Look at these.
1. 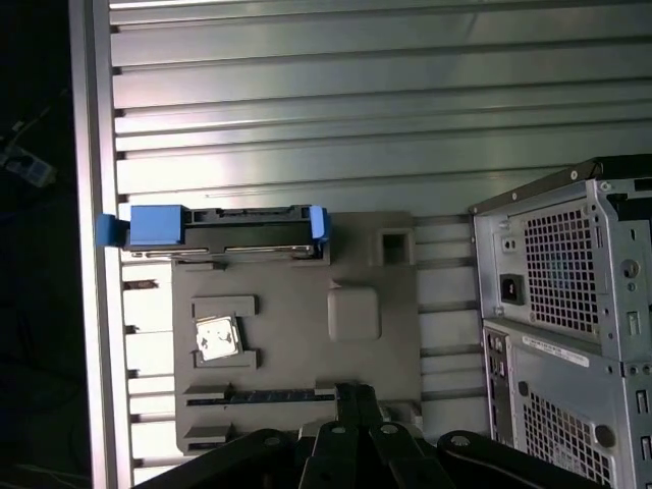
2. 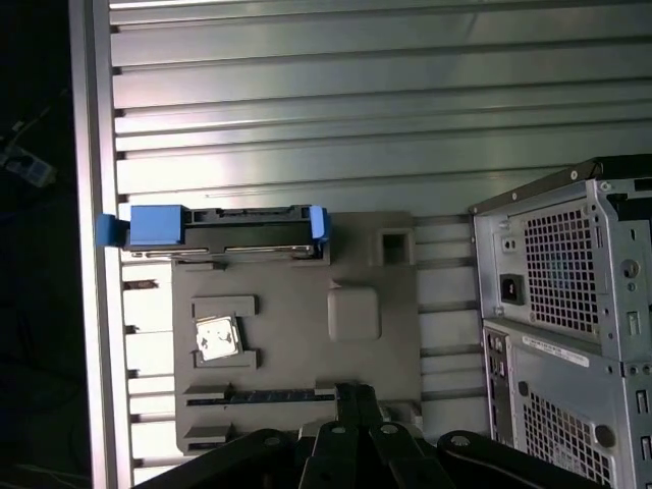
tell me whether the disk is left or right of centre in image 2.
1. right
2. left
2
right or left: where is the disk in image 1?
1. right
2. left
2
